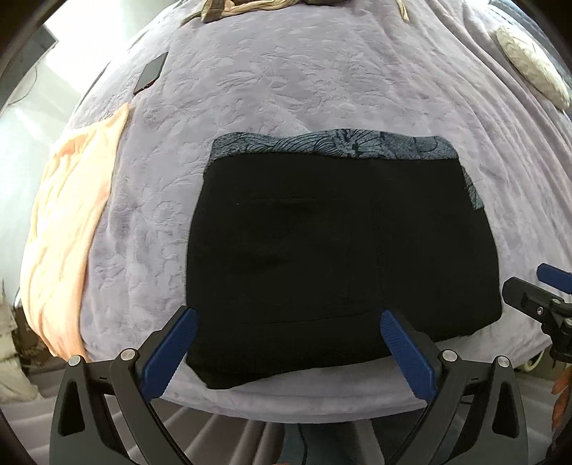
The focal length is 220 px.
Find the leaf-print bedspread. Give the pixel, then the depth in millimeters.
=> not in view
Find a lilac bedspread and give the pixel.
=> (304, 89)
